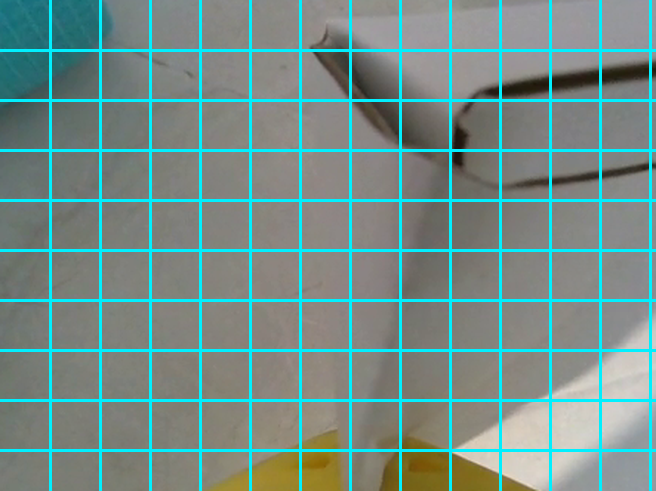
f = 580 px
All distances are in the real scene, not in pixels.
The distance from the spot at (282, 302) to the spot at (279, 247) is 1.4 cm.
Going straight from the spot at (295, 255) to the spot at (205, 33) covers 6.5 cm.
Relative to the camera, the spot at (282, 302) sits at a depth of 14.6 cm.
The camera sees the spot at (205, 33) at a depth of 15.8 cm.
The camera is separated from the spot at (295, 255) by 14.9 cm.
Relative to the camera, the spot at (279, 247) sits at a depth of 14.9 cm.
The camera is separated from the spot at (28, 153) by 14.5 cm.
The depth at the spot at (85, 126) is 14.8 cm.
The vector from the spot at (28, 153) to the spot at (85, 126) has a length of 1.4 cm.
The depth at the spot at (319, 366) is 14.4 cm.
